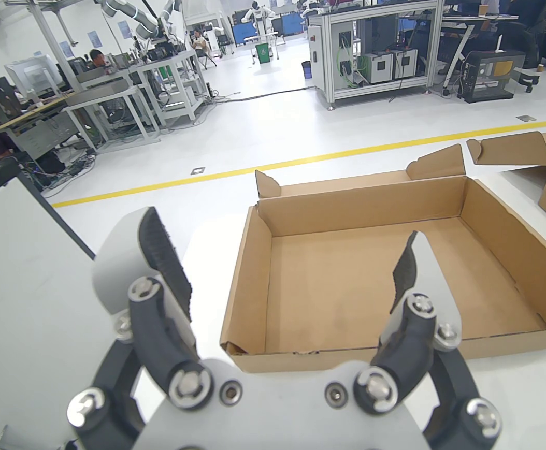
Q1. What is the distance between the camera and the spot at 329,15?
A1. ~230.5 centimetres.

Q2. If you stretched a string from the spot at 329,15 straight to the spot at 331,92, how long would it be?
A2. ~72.5 centimetres.

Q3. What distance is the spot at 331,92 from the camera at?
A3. ~275.6 centimetres.

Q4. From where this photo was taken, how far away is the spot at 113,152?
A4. ~322.2 centimetres.

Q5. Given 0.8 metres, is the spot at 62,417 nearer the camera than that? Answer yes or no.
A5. Yes.

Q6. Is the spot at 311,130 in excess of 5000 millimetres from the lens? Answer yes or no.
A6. No.

